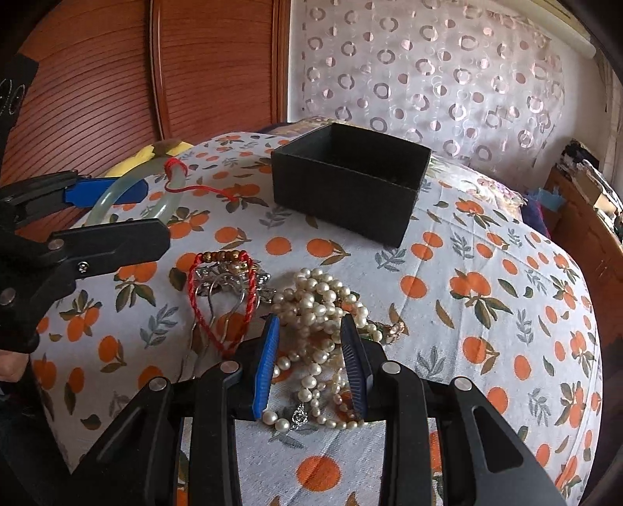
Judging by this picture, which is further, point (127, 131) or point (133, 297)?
point (127, 131)

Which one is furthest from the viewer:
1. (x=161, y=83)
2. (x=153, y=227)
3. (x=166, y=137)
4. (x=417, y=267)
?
(x=166, y=137)

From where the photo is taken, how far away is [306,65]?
1.71 metres

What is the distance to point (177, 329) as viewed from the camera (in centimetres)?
13.5

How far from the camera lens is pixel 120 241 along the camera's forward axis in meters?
0.07

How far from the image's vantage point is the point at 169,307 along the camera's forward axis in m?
0.15

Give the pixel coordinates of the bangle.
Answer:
[128,190]

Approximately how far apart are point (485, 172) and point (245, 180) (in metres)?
2.10

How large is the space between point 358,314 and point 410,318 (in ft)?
0.14

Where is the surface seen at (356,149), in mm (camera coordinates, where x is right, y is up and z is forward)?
(55, 126, 271)

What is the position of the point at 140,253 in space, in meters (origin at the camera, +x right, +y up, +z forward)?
(-0.067, 0.001, 0.078)

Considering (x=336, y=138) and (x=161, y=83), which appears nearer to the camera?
(x=336, y=138)

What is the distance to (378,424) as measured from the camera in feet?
0.33

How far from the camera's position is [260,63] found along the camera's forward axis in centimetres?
92.2

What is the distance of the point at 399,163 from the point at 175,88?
2.858 ft

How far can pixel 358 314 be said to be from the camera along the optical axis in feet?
0.44

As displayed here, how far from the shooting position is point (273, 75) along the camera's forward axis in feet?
3.43

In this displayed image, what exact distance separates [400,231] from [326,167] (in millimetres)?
75
